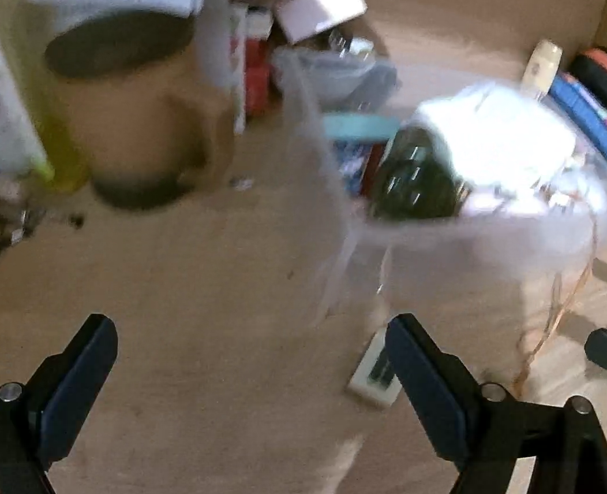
Work out how far the brown mug at (131, 119) is from the camera's viewpoint.
(A) 34 cm
(B) 8 cm
(C) 16 cm

(C) 16 cm

depth from camera for the spot at (486, 97)
(A) 9 cm
(B) 18 cm

(B) 18 cm

What's the z-distance of the teal tube at (359, 127) from the camera?
(A) 40 cm
(B) 72 cm
(C) 23 cm

(C) 23 cm

how far away is the spot at (332, 214) from the camera in this shot
(A) 7 cm
(B) 14 cm
(C) 26 cm

(B) 14 cm

Quick one: depth of the spot at (428, 289)?
(A) 30 cm
(B) 42 cm
(C) 21 cm

(C) 21 cm

